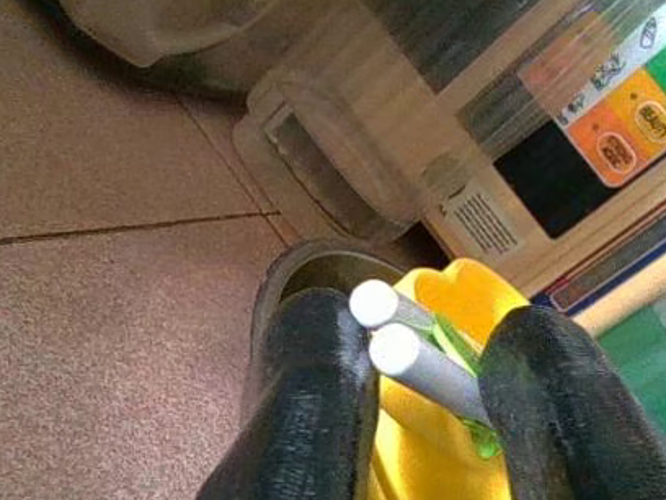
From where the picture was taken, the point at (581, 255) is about 28.7 centimetres away.
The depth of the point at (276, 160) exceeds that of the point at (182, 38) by 5.1 centimetres.
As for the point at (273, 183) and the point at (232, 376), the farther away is the point at (273, 183).
